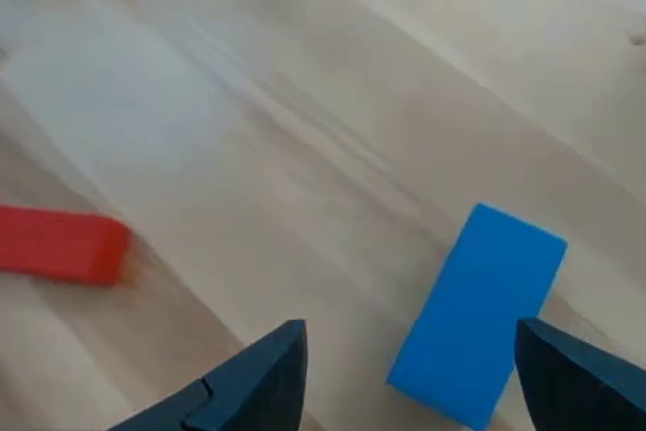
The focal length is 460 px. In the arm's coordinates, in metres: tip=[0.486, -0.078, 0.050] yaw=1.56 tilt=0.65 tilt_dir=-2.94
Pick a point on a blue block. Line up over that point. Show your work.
Blue block: at (478, 314)
Where the gripper would land: (423, 346)
Gap right in the image ≈ 0.016 m
Gap up in the image ≈ 0.009 m
Image right, in the arm's axes = (cos(yaw), sin(yaw)) = (cos(1.56), sin(1.56)) = (0.011, 1.000)
Image up, in the arm's axes = (-sin(yaw), cos(yaw)) = (-1.000, 0.011)
Move = gap right * image right + gap up * image up = 0.016 * (0.011, 1.000) + 0.009 * (-1.000, 0.011) = (-0.009, 0.016) m
New position = tip + move = (0.486, -0.078) + (-0.009, 0.016) = (0.477, -0.062) m
Length of the move = sqrt((-0.009)^2 + 0.016^2) = 0.018 m
Lined up to begin with (within 0.02 m)? 0.018 < 0.02, so yes
